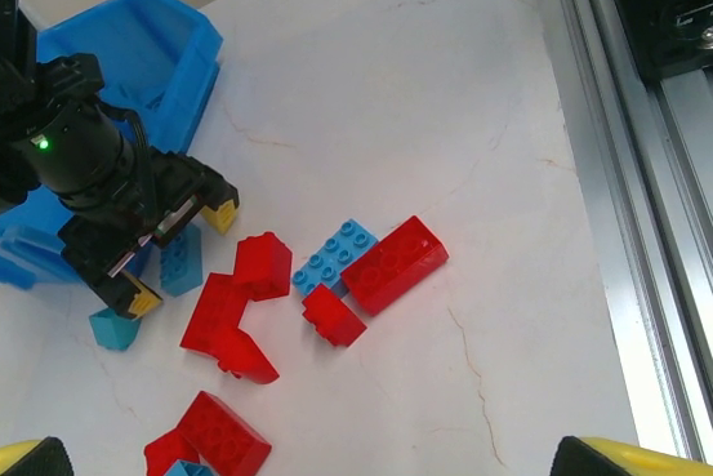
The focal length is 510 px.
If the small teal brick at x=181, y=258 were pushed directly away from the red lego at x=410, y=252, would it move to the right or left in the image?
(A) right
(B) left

(B)

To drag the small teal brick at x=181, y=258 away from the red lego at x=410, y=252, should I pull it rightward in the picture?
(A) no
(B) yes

(A)

